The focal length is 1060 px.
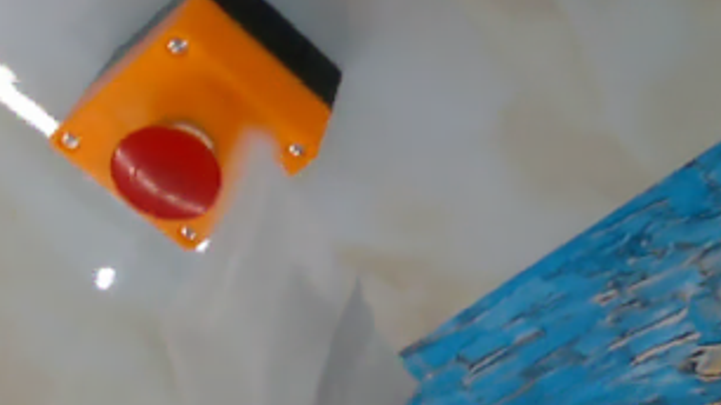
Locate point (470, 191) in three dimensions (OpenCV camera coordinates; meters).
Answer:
(0.050, -0.005, 0.487)

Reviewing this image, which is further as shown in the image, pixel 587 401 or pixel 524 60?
pixel 587 401

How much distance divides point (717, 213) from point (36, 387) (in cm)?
37.7

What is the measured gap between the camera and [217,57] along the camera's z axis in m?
0.40

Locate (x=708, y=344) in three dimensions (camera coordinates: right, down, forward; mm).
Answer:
(173, 72, 520)

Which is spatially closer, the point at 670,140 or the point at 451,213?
the point at 670,140

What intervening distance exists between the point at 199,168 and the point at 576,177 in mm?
173

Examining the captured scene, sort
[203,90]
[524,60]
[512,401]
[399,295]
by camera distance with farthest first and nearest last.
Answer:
1. [512,401]
2. [399,295]
3. [524,60]
4. [203,90]

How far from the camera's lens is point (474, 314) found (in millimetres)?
532

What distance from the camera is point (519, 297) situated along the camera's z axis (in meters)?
0.52

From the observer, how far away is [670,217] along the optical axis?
479mm

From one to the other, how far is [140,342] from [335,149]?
16.9cm

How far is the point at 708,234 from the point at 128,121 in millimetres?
261

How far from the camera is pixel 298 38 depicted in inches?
17.53

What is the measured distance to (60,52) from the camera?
1.559ft

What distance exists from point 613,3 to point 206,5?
161mm

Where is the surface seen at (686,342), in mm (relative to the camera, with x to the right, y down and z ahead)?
(163, 70, 522)

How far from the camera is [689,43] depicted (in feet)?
1.40

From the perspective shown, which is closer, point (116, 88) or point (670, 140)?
point (116, 88)

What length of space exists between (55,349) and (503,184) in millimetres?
264

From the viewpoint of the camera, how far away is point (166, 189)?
405mm

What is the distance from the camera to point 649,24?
42.4cm

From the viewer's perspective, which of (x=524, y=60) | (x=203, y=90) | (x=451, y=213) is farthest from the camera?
(x=451, y=213)
